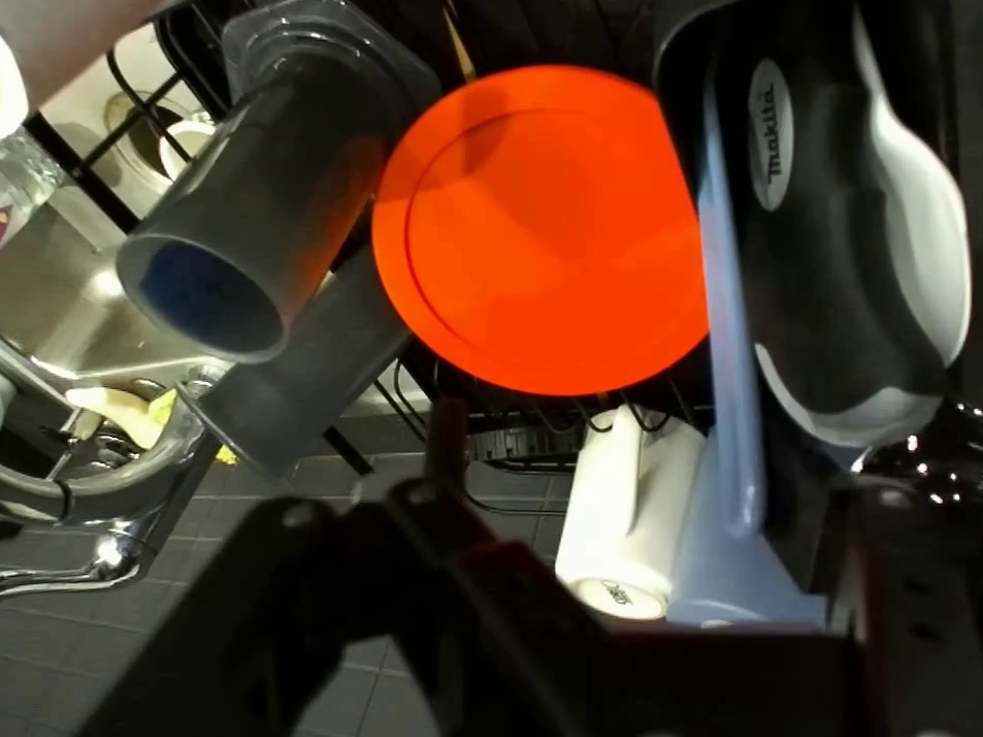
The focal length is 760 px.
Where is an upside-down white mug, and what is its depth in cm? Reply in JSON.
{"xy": [604, 519], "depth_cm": 42.5}
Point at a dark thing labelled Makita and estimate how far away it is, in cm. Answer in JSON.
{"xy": [800, 262], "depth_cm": 18.1}
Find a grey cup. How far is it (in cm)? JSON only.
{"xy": [264, 201], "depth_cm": 26.7}
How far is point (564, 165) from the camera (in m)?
0.315
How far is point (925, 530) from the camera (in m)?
0.114
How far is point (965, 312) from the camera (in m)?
0.163
